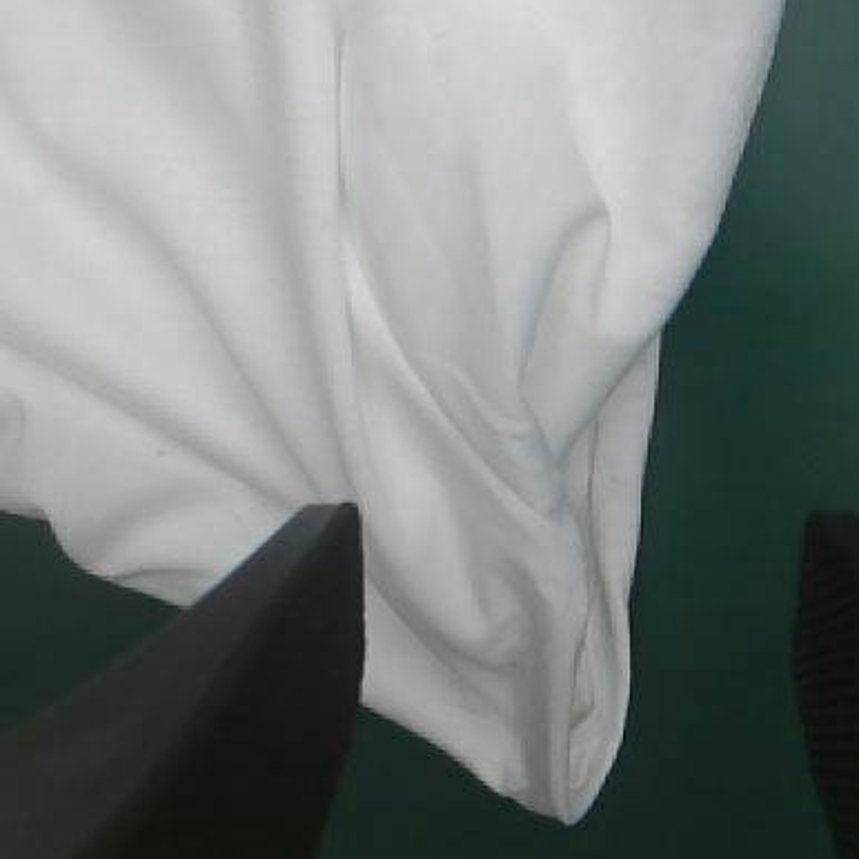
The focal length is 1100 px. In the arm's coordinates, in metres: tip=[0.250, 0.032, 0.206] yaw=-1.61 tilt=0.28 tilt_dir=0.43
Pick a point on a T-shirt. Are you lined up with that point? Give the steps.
T-shirt: at (501, 484)
Spot straight below the gripper: (643, 383)
Offset right in the image ≈ -0.025 m
Offset up in the image ≈ -0.014 m
Image right, in the arm's axes = (cos(yaw), sin(yaw)) = (cos(-1.61), sin(-1.61)) = (-0.039, -0.999)
Image up, in the arm's axes = (-sin(yaw), cos(yaw)) = (0.999, -0.039)
Move = offset right × image right + offset up × image up = -0.025 × (-0.039, -0.999) + (-0.014) × (0.999, -0.039) = (-0.013, 0.026) m
Goal = tip + move = (0.250, 0.032) + (-0.013, 0.026) = (0.237, 0.058) m
Distance to move = √((-0.013)² + 0.026²) = 0.029 m
Lined up (within 0.02 m)? 0.029 ≥ 0.02, so no
